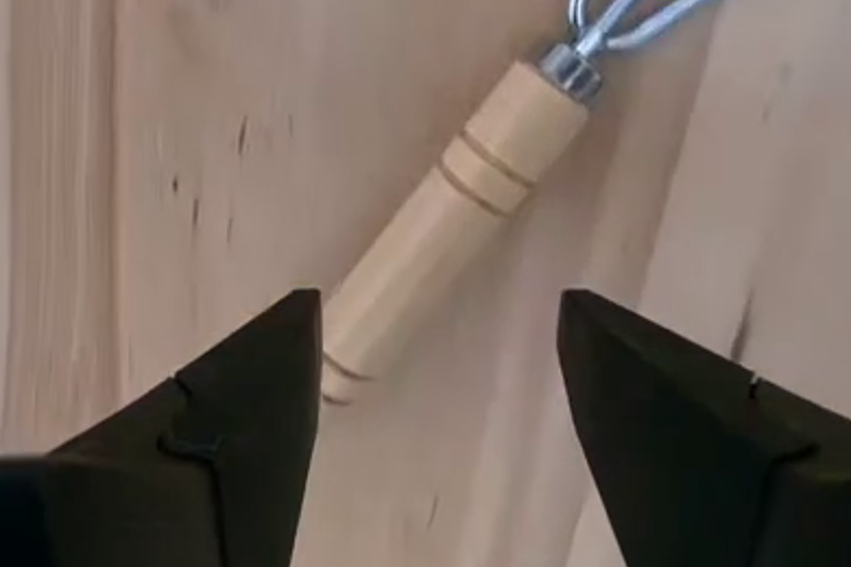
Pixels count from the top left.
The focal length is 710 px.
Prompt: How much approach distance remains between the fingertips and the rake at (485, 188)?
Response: 2.4 cm

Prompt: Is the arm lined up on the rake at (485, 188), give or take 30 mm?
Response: Yes

